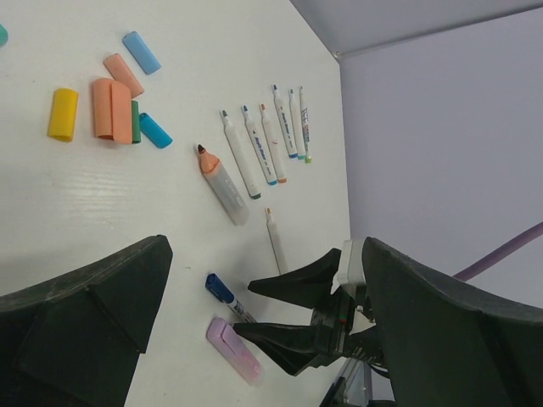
To crop this photo so the purple pen cap at pixel column 221, row 335 is cut out but the yellow pen cap at pixel column 64, row 101 stays in, which side should be trimmed: right or left?
Answer:
right
Does nudging the yellow pen cap at pixel column 64, row 101 on its right side, as the camera sees it, move it farther or closer, relative to the purple pen cap at pixel column 221, row 335?
Answer:
farther
